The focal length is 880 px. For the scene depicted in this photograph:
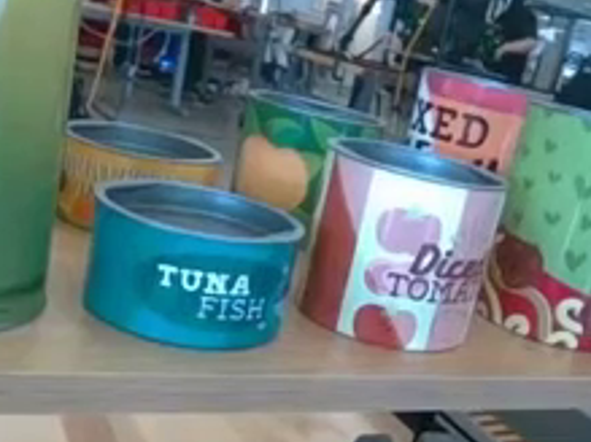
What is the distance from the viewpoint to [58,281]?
0.299 metres

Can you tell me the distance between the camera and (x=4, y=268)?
248mm

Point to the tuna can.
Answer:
[195,262]

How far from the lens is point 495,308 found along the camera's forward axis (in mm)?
358

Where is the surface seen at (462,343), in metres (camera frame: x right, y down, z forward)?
(0.063, 0.047, 0.325)

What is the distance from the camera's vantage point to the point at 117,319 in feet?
0.888

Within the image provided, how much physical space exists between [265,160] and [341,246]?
0.113 m

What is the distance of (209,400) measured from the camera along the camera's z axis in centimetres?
25.4

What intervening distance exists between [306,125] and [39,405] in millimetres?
204

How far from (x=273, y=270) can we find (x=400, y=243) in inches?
1.83

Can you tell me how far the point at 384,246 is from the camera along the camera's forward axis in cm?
29.7

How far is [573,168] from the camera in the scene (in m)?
0.335

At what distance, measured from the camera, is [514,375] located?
0.306 m

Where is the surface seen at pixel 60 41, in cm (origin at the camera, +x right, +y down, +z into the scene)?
(-6.3, -4.8, 24.4)
